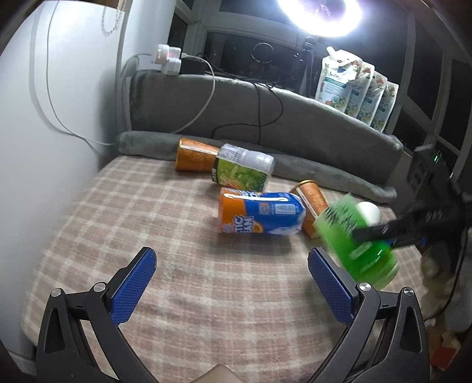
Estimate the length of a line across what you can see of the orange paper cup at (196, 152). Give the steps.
Real span ≈ 5.7 cm
Endpoints: (192, 170), (199, 142)
Span in pixels = √((199 - 192)² + (170 - 142)²) = 29 px
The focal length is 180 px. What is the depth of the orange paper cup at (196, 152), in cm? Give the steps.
Distance from the camera = focal length · real span / span in pixels = 180 · 5.7 / 29 = 35.4 cm
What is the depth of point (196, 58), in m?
0.336
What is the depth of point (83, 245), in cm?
18.2
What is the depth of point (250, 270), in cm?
22.1
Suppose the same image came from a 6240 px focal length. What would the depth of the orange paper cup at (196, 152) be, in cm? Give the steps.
Distance from the camera = focal length · real span / span in pixels = 6240 · 5.7 / 29 = 1226.5 cm
